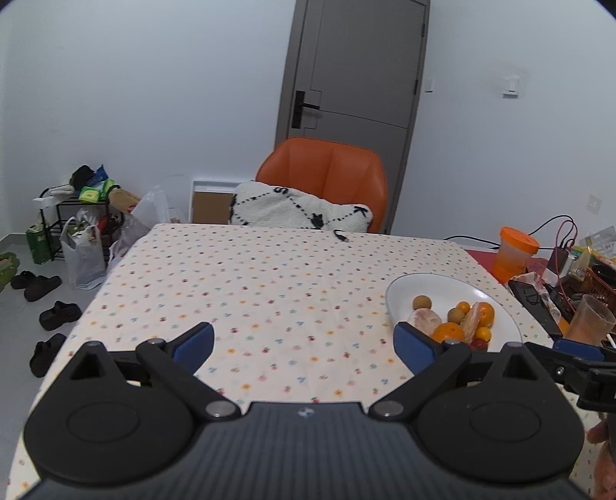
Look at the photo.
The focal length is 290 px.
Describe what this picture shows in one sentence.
A black gripper with blue pads faces a table with a spotted cover and a white bowl of fruit, with an orange chair and a grey door behind it.

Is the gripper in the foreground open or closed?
The gripper is open.

Is it the point at (250, 292) or the orange chair at (327, 173) that's closer to the camera? Answer in a sentence.
The point at (250, 292) sits closer.

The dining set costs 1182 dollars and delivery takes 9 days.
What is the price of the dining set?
The dining set costs 1182 dollars.

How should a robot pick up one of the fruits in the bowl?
Gently, with a light grip.

